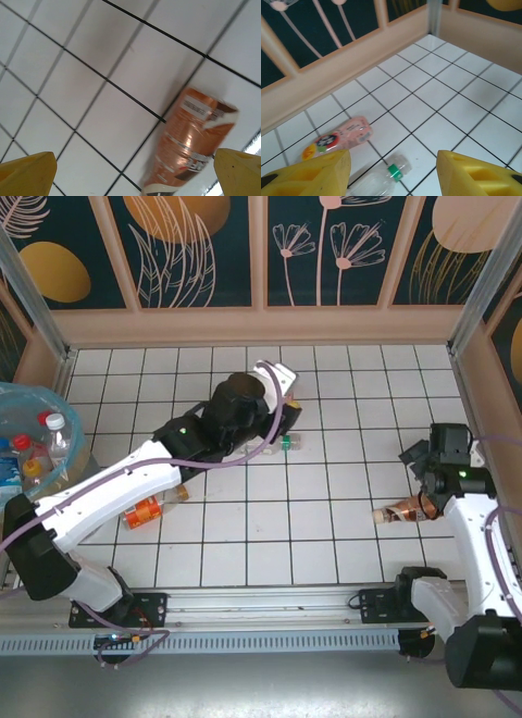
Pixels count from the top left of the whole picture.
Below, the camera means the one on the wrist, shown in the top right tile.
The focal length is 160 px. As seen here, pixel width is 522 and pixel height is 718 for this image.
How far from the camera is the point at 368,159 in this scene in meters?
0.401

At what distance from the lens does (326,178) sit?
0.063 m

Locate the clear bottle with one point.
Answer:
(373,184)

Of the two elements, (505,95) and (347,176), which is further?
(505,95)

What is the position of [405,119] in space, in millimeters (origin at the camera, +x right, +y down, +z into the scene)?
(42, 58, 460)

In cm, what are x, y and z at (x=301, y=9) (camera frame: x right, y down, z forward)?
(-23.0, -22.8, 41.0)

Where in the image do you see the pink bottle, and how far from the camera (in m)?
(340, 137), 0.386 m

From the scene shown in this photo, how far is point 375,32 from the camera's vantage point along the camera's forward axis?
0.589 m

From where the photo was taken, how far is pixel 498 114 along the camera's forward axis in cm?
43.1

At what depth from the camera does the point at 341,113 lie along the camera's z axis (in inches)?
19.74

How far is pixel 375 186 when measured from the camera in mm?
359

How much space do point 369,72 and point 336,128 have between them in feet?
0.789

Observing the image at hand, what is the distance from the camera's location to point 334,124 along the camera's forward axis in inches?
18.98

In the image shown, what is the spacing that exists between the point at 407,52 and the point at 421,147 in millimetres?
399

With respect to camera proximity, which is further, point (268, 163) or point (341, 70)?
point (341, 70)

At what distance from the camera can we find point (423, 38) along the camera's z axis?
703mm

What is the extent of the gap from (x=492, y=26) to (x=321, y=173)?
68.5 centimetres

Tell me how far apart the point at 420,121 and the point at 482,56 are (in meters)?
0.412
